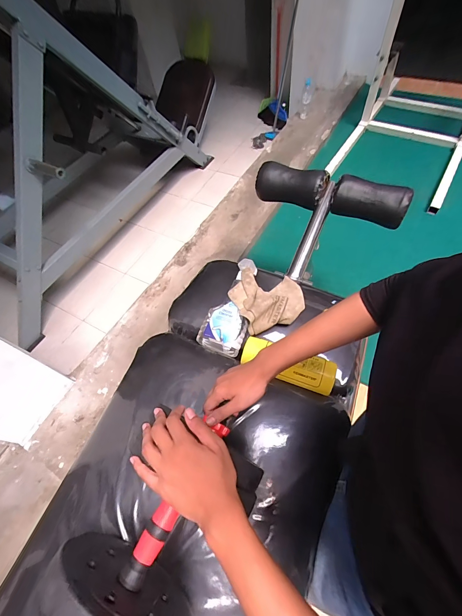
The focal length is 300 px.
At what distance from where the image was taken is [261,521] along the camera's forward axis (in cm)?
47.3

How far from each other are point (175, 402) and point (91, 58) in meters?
1.561

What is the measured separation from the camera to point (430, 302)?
289mm

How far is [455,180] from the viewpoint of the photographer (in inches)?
66.82

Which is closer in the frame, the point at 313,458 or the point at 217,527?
the point at 217,527

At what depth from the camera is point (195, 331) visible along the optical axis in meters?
0.708

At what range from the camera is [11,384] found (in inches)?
39.17

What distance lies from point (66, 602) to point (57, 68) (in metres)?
1.991

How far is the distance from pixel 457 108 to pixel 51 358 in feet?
8.941

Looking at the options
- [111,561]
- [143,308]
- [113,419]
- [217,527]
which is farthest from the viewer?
[143,308]

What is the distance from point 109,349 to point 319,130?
195.6 centimetres

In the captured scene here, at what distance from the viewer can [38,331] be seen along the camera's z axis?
163.5 centimetres

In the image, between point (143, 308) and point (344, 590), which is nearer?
point (344, 590)

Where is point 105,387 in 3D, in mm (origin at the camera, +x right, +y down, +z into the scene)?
(-512, 327, 1221)

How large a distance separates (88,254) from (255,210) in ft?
3.758

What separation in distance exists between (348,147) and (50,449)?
7.061 ft

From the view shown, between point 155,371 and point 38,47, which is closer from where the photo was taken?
point 155,371

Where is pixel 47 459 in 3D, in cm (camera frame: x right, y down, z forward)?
(-67.1, 55.2, 108.9)

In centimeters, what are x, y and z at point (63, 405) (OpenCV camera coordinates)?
(-66.8, 38.9, 119.0)

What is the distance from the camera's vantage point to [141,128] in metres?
2.029

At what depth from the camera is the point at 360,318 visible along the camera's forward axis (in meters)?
0.389

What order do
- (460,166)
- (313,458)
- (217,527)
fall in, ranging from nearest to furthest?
(217,527), (313,458), (460,166)

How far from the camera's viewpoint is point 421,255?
6.193 feet
